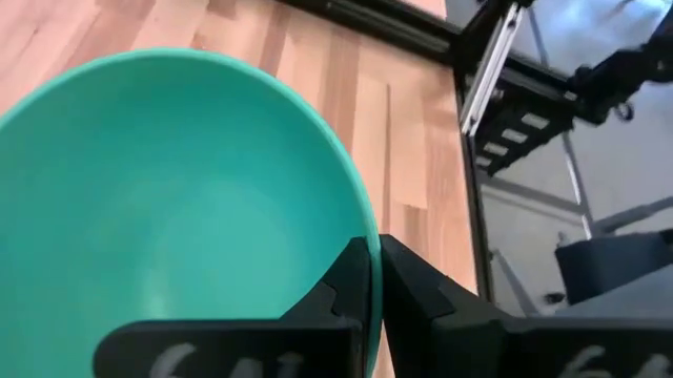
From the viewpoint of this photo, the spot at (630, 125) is 2.48 m away.
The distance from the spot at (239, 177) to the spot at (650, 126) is 3.48 m.
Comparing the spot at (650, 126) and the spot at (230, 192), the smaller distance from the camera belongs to the spot at (230, 192).
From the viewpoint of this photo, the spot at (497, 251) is 1.41 m away.
